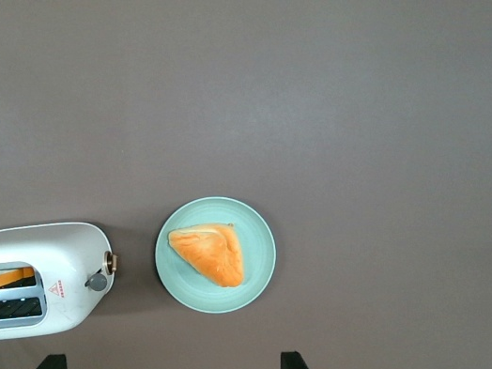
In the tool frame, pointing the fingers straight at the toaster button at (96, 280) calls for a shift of 13.1 cm left and 6.1 cm down.
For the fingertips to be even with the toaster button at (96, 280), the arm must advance 32.3 cm.
